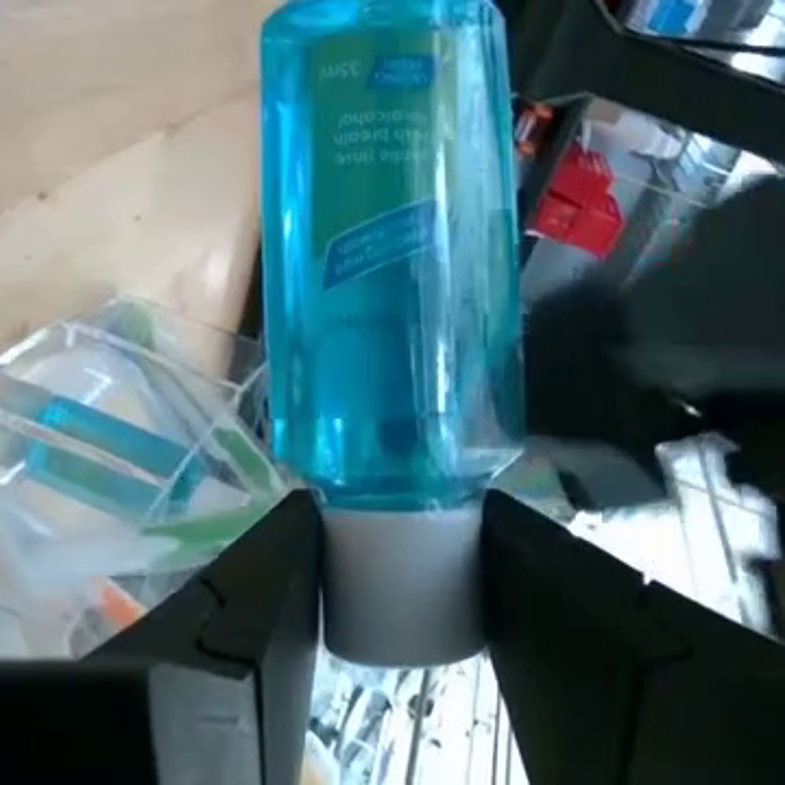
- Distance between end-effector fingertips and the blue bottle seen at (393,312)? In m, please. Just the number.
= 0.034
